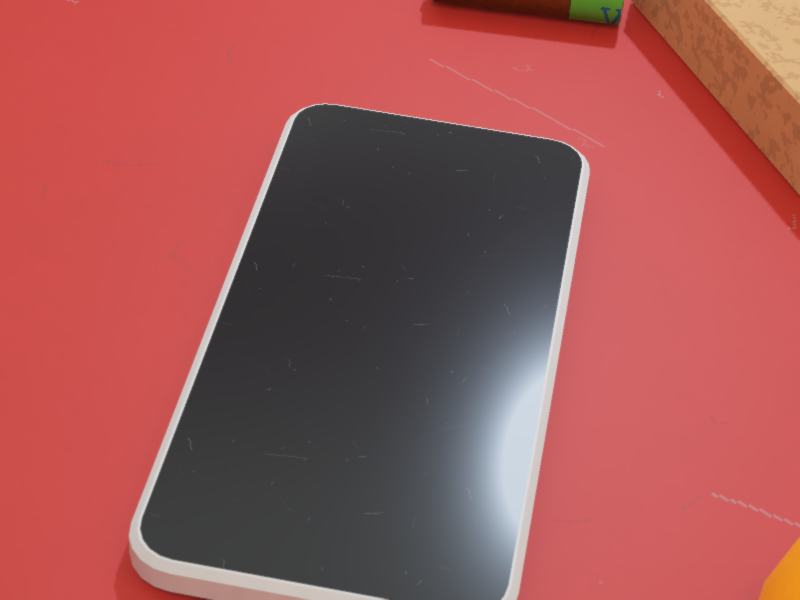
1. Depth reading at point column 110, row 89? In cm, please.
46.0 centimeters.
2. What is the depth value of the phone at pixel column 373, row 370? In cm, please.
38.0 centimeters.
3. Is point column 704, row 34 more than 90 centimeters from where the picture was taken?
No.
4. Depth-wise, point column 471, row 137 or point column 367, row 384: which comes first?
Point column 367, row 384.
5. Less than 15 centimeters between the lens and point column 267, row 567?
No.
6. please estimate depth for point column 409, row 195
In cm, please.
42.3 centimeters.
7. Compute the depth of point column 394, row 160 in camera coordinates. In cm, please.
43.3 centimeters.
